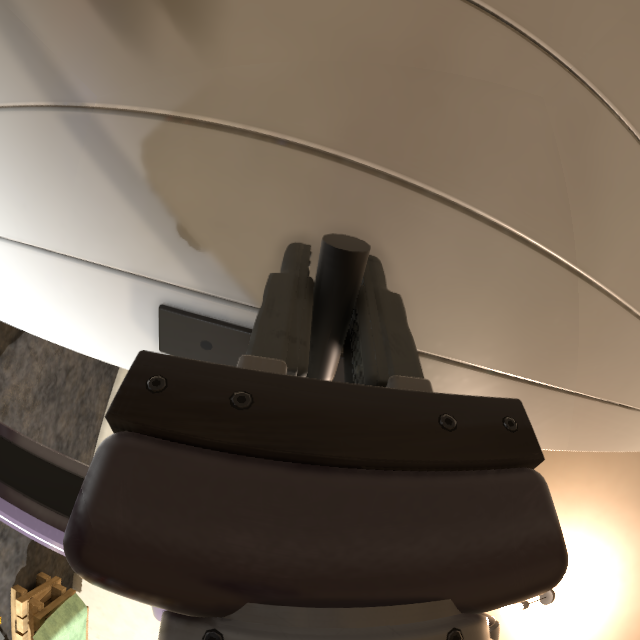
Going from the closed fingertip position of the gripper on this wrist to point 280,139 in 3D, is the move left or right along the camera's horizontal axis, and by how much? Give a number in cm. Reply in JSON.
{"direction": "left", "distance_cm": 2.2}

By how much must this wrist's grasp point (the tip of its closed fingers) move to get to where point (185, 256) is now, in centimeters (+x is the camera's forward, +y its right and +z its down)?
(1.9, -7.9, -1.4)

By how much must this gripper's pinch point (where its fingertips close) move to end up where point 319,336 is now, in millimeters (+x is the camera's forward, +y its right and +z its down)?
(-31, -5, 27)

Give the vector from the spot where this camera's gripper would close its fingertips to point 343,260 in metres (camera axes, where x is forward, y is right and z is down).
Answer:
(-0.049, 0.003, 0.002)

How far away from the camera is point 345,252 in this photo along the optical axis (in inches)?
4.01

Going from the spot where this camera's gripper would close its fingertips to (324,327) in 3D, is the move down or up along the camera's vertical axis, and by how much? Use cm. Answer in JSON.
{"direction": "down", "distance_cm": 2.4}

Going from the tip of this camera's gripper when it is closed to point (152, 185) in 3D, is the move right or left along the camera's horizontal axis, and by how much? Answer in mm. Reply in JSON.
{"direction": "left", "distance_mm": 90}

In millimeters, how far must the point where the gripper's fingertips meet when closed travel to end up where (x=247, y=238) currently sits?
48

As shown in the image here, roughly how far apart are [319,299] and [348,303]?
1.0 centimetres

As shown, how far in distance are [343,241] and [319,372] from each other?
0.172ft

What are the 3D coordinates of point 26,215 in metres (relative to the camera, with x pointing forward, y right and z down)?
(0.148, -0.193, -0.069)

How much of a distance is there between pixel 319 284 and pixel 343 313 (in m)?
0.01

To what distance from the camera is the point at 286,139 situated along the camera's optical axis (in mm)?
134

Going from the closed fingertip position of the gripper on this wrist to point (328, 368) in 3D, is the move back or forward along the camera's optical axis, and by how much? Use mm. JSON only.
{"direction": "back", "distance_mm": 23}

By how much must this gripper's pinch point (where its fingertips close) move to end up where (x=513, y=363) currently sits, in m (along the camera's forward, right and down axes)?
(0.065, 0.141, 0.054)

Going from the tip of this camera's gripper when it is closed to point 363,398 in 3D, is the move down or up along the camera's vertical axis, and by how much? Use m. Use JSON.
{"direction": "down", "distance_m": 0.037}

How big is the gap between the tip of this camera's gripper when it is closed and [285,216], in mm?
37

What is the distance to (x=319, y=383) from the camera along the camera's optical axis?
68 millimetres

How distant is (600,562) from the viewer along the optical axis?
692 mm

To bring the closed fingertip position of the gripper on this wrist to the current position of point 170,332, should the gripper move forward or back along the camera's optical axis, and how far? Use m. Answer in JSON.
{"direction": "forward", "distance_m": 0.048}
